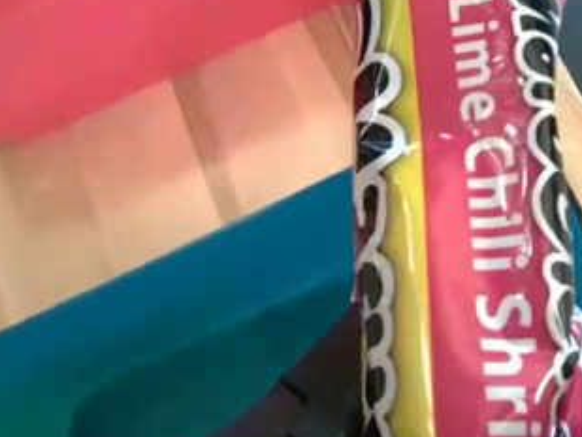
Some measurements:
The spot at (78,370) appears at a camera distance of 0.22 m.
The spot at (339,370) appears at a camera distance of 0.08 m.
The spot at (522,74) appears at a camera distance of 0.07 m.
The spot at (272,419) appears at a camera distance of 0.07 m.
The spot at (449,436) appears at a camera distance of 0.06 m.
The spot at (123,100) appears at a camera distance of 0.26 m.
